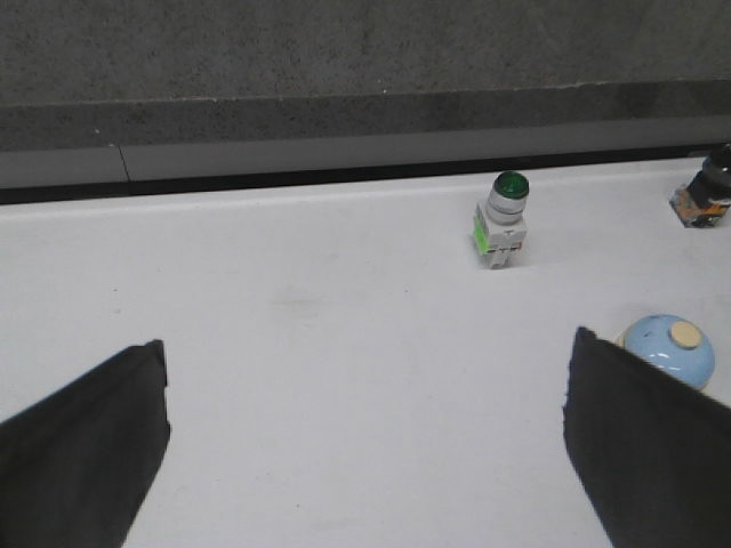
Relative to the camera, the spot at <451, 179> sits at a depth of 522mm.
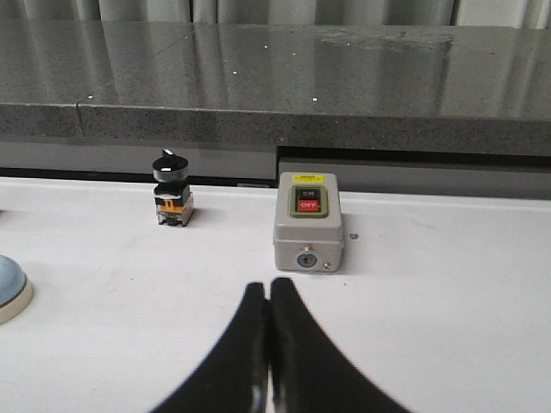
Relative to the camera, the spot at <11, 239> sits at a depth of 439mm.
